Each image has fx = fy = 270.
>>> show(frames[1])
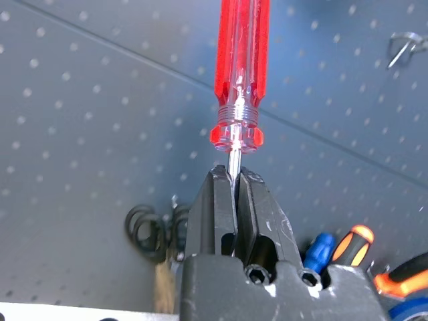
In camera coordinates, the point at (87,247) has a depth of 10.6 inches.
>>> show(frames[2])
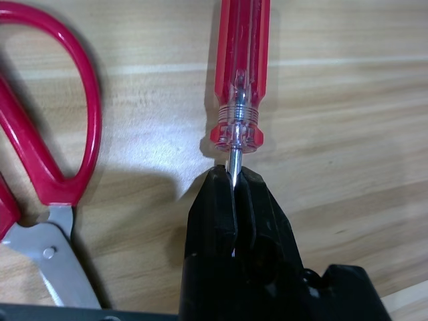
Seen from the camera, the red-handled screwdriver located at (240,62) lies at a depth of 4.4 inches.
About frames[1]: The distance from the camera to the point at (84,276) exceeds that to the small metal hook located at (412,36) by 1.6 inches.
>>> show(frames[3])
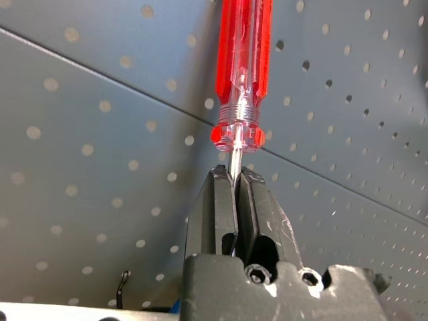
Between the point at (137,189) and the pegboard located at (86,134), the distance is 1.6 inches.
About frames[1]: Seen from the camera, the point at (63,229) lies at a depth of 10.2 inches.
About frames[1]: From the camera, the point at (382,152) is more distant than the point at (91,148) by 1.5 inches.
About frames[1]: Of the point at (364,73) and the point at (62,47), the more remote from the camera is the point at (364,73).
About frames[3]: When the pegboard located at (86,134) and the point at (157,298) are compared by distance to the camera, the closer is the pegboard located at (86,134).
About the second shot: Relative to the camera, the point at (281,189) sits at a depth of 5.2 inches.
